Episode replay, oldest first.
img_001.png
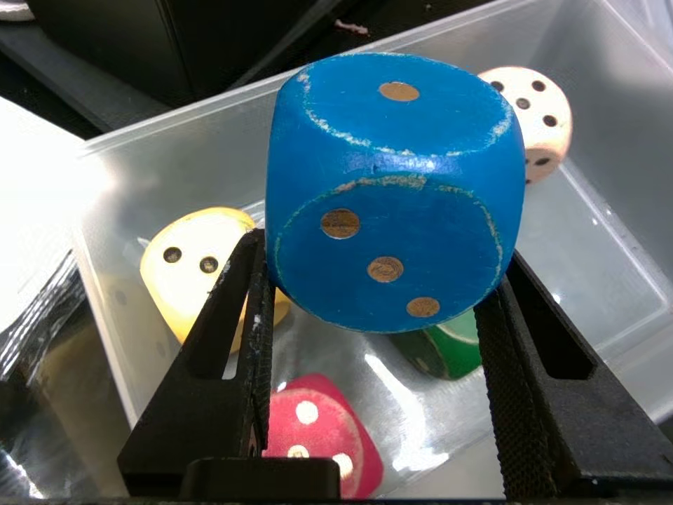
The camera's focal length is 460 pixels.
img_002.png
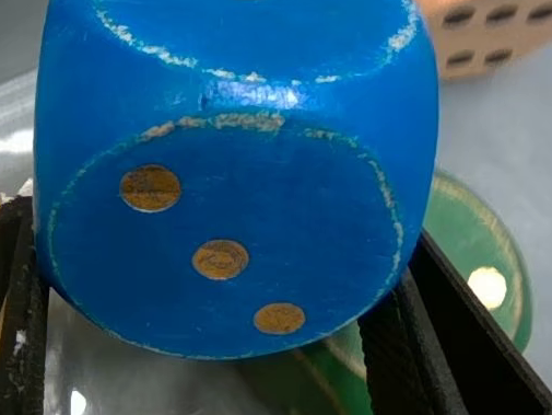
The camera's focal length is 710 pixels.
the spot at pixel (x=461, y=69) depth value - 20 centimetres.
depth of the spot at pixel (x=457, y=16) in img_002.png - 18 centimetres.
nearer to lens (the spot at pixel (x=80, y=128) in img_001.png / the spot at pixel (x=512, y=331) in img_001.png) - The spot at pixel (x=512, y=331) in img_001.png.
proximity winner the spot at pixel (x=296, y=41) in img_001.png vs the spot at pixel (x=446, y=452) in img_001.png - The spot at pixel (x=446, y=452) in img_001.png.
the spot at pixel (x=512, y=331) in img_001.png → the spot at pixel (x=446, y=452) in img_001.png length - 15 centimetres.
